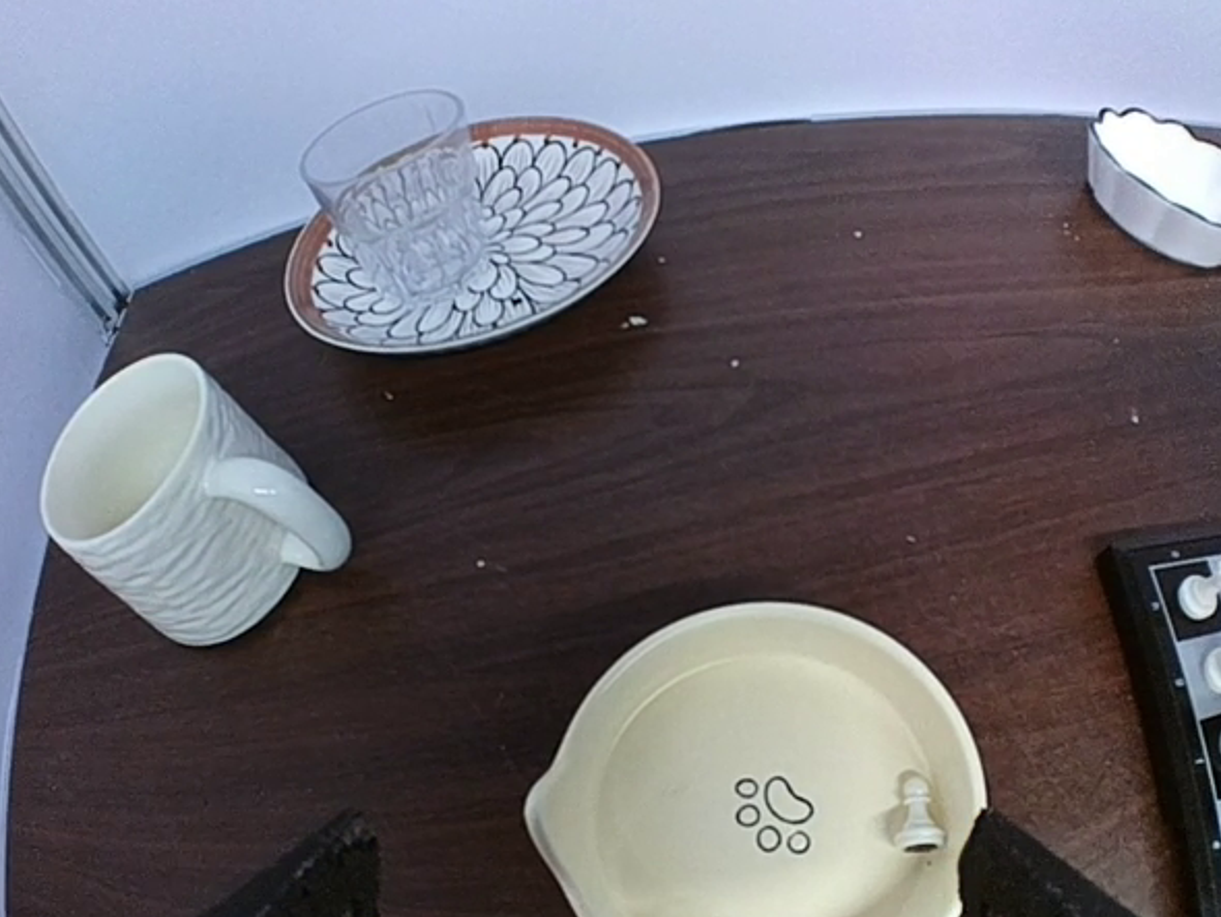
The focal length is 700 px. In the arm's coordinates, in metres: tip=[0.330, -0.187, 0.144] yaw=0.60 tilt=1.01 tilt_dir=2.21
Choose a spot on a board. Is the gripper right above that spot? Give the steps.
Board: at (1209, 800)
Spot straight below the gripper: (692, 885)
Error right in the picture ≈ 0.187 m
Error up in the picture ≈ 0.006 m
Picture right, in the arm's axes = (cos(yaw), sin(yaw)) = (cos(0.60), sin(0.60)) = (0.825, 0.565)
Picture up, in the arm's axes = (-sin(yaw), cos(yaw)) = (-0.565, 0.825)
Move = error right × picture right + error up × picture up = 0.187 × (0.825, 0.565) + 0.006 × (-0.565, 0.825) = (0.151, 0.111) m
New position = tip + move = (0.330, -0.187) + (0.151, 0.111) = (0.481, -0.076) m
Distance to move = √(0.151² + 0.111²) = 0.187 m
Lined up (within 0.02 m)? 0.187 ≥ 0.02, so no
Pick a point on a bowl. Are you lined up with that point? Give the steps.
Bowl: at (717, 806)
Spot straight below the gripper: (692, 885)
Error right in the picture ≈ 0.008 m
Error up in the picture ≈ 0.026 m
Picture right, in the arm's axes = (cos(yaw), sin(yaw)) = (cos(0.60), sin(0.60)) = (0.825, 0.565)
Picture up, in the arm's axes = (-sin(yaw), cos(yaw)) = (-0.565, 0.825)
Move = error right × picture right + error up × picture up = 0.008 × (0.825, 0.565) + 0.026 × (-0.565, 0.825) = (-0.008, 0.026) m
New position = tip + move = (0.330, -0.187) + (-0.008, 0.026) = (0.322, -0.161) m
Distance to move = √((-0.008)² + 0.026²) = 0.027 m
Lined up (within 0.02 m)? 0.027 ≥ 0.02, so no
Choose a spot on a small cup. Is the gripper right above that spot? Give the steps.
Small cup: at (390, 170)
Spot straight below the gripper: (692, 885)
Error right in the picture ≈ -0.127 m
Error up in the picture ≈ 0.263 m
Picture right, in the arm's axes = (cos(yaw), sin(yaw)) = (cos(0.60), sin(0.60)) = (0.825, 0.565)
Picture up, in the arm's axes = (-sin(yaw), cos(yaw)) = (-0.565, 0.825)
Move = error right × picture right + error up × picture up = -0.127 × (0.825, 0.565) + 0.263 × (-0.565, 0.825) = (-0.253, 0.145) m
New position = tip + move = (0.330, -0.187) + (-0.253, 0.145) = (0.077, -0.042) m
Distance to move = √((-0.253)² + 0.145²) = 0.292 m
Lined up (within 0.02 m)? 0.292 ≥ 0.02, so no
